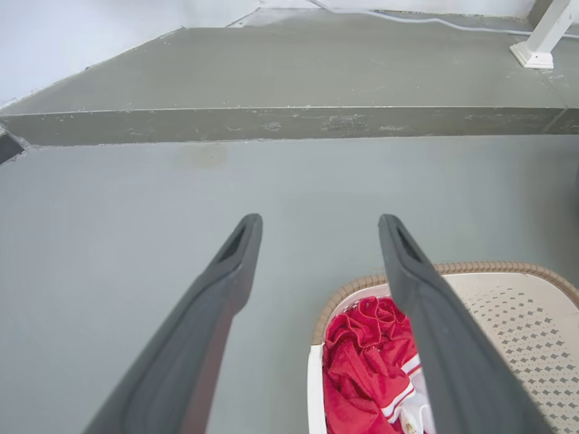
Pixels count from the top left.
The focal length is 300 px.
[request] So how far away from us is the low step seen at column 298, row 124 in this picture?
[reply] 0.516m.
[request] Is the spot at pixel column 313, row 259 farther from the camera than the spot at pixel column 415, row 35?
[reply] No.
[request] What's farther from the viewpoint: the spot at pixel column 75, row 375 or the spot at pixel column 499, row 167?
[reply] The spot at pixel column 499, row 167.
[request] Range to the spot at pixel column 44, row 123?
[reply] 0.493m.
